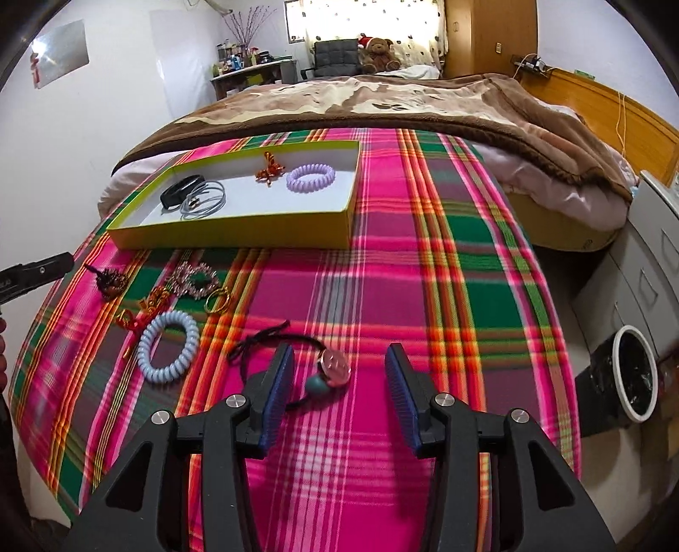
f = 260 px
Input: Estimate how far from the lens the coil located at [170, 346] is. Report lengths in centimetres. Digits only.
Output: 14.9
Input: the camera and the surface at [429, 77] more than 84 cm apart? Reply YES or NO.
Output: YES
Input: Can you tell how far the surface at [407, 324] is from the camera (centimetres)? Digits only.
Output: 15.0
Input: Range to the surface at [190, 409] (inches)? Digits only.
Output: 4.8
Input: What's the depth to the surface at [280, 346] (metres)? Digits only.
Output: 0.114
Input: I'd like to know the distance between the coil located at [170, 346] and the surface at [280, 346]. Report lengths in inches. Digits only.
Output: 3.8
